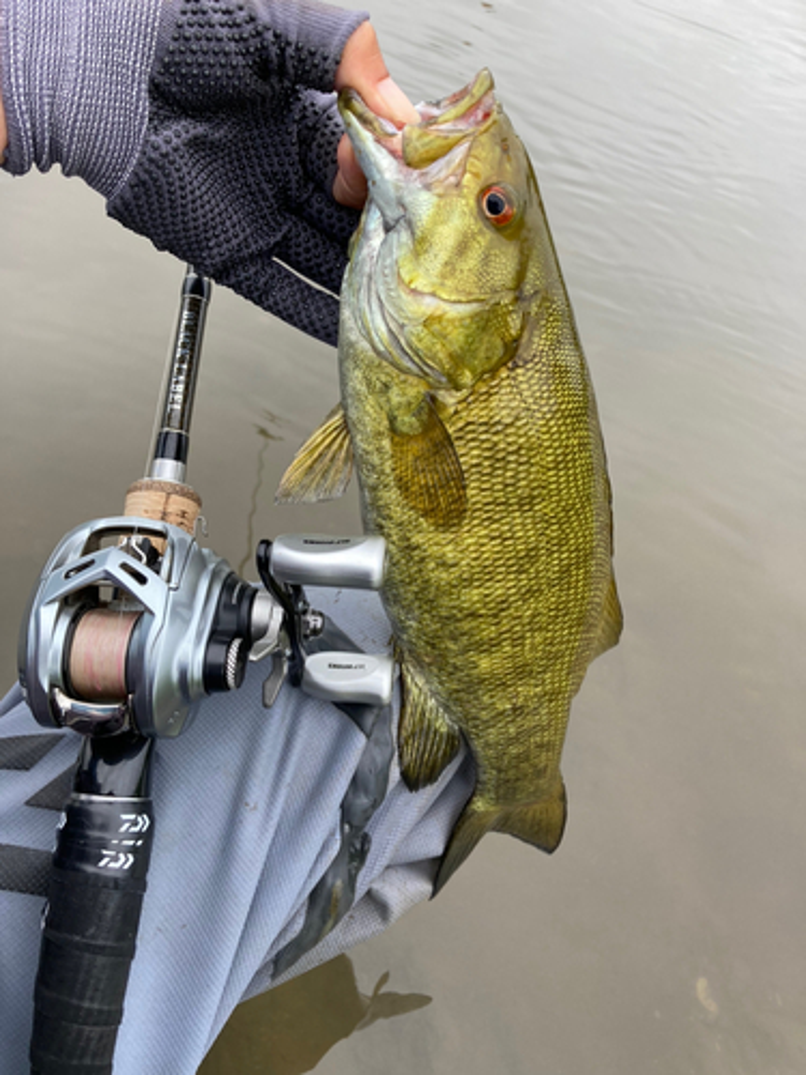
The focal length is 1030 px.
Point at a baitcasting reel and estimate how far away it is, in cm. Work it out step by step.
Pixel: (183, 624)
Endpoints: (24, 641), (381, 581)
Size in the image = √((381 - 24)² + (641 - 581)²) = 362 px
Real size ≈ 11.0 cm
Depth = focal length · real size / size in the image = 1030 · 11.0 / 362 = 31.3 cm
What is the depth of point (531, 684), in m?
0.393
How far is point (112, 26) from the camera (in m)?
0.362
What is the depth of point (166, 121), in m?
0.386
